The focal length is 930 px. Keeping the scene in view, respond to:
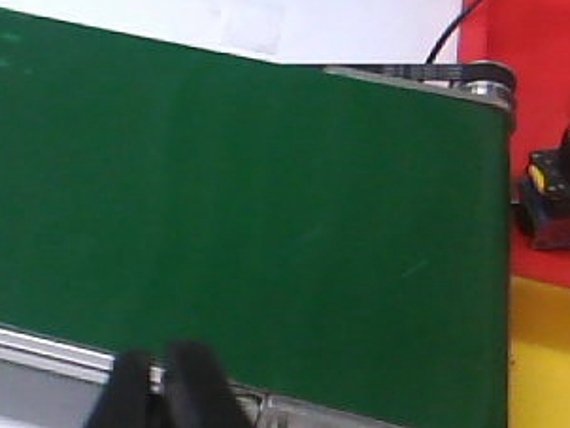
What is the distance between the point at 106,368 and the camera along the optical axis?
0.302m

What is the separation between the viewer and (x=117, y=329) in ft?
1.003

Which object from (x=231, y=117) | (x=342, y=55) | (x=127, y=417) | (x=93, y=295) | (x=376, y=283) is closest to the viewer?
(x=127, y=417)

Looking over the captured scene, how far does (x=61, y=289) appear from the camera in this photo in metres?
0.311

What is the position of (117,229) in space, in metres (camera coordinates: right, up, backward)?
(-0.059, -0.006, -0.329)

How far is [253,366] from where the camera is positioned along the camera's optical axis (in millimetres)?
307

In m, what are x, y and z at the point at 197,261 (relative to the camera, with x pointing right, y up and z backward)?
(-0.031, -0.017, -0.326)

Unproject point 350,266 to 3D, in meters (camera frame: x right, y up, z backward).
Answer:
(0.022, -0.018, -0.335)

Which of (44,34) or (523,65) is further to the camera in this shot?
(523,65)

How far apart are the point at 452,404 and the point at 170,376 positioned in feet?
0.723

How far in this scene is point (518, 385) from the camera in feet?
1.313

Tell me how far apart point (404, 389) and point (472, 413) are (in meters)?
0.022

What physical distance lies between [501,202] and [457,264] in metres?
0.037

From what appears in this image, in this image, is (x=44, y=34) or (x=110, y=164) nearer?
(x=110, y=164)

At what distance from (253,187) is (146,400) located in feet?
0.828

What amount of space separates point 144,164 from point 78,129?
3.1cm

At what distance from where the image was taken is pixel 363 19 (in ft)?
1.701

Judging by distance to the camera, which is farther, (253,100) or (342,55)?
(342,55)

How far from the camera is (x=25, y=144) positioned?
1.127 feet

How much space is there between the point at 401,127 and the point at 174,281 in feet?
0.382

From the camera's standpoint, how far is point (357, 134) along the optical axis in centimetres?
37.0

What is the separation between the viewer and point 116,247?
0.324 m

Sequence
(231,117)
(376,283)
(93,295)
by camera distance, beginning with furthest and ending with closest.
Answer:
(231,117)
(376,283)
(93,295)
